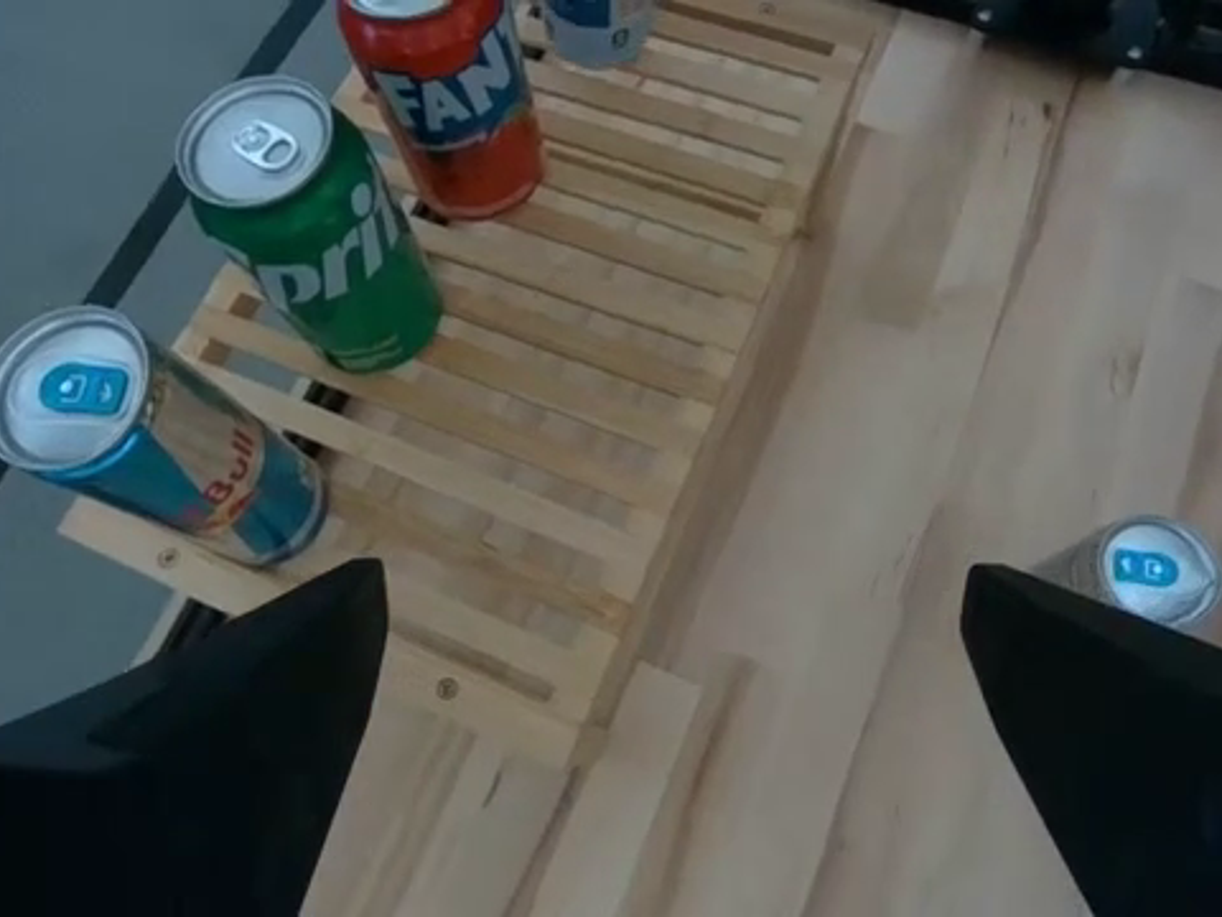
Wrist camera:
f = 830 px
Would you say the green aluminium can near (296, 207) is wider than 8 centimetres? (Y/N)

N

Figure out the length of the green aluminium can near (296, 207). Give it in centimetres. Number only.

12

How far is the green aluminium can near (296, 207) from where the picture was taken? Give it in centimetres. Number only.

27

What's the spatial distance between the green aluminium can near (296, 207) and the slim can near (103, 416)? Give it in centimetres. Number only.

9

